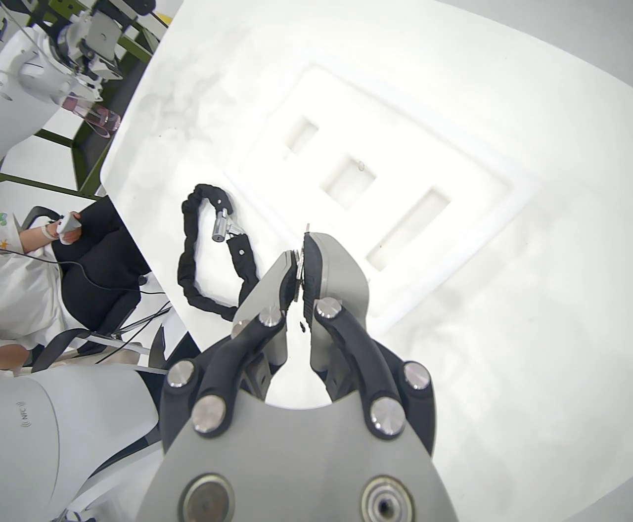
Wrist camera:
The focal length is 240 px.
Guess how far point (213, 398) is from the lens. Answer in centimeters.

Roughly 5.9 centimeters.

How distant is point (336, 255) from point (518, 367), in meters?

That's roughly 0.246 meters.

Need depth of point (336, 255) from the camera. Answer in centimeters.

Point (336, 255) sits about 10.2 centimeters away.

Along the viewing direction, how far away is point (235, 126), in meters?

About 0.390 meters from the camera.

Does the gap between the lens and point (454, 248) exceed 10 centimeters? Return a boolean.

true

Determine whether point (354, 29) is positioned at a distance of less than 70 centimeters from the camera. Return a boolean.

true

